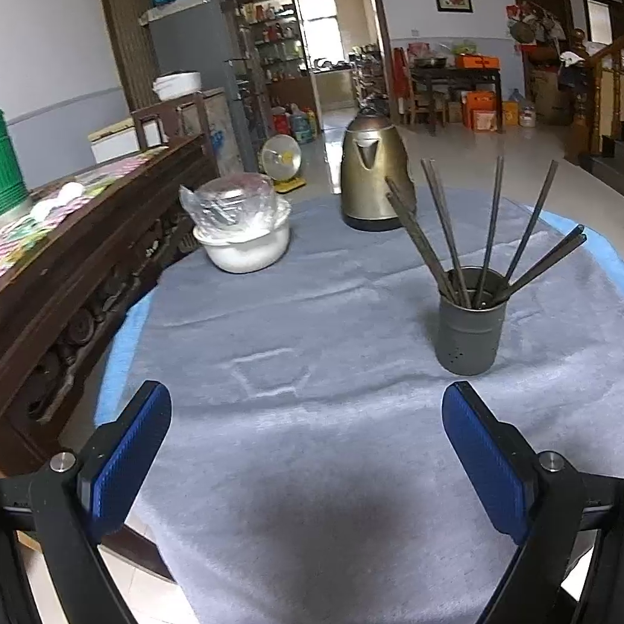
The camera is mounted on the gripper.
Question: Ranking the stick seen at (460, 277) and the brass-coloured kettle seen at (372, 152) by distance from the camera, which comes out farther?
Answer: brass-coloured kettle

